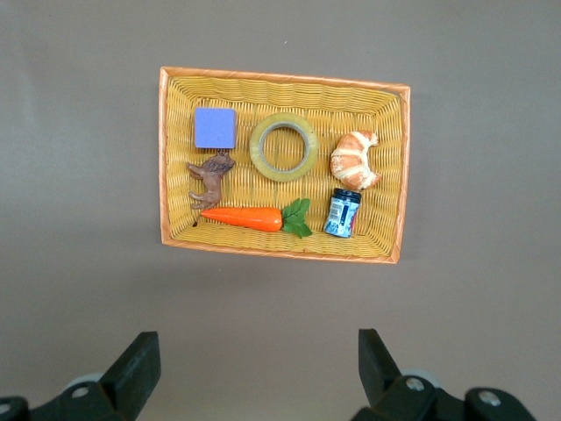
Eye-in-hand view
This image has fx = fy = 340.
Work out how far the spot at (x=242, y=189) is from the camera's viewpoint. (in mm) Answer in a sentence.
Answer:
The camera is 606mm from the spot at (x=242, y=189).
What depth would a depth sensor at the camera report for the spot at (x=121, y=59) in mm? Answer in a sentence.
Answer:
That's 584mm.
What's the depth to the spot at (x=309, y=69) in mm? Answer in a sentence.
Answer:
The spot at (x=309, y=69) sits about 586mm away.
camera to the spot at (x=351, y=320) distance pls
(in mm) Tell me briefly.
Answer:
Roughly 634mm from the viewpoint.
